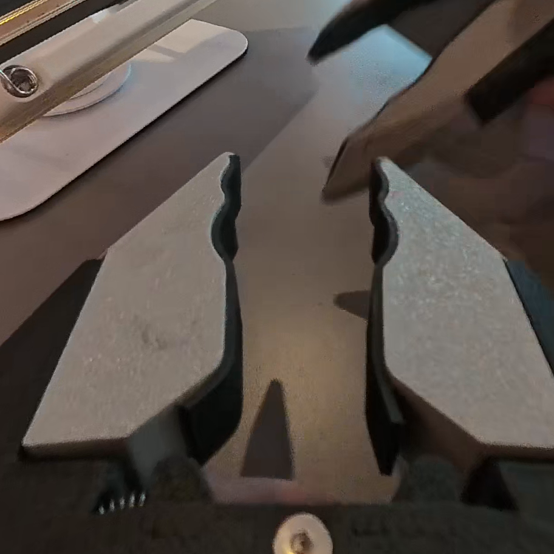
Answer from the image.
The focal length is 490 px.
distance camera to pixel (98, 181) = 27.6 cm
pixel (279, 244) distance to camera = 23.5 cm
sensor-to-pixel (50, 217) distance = 26.3 cm
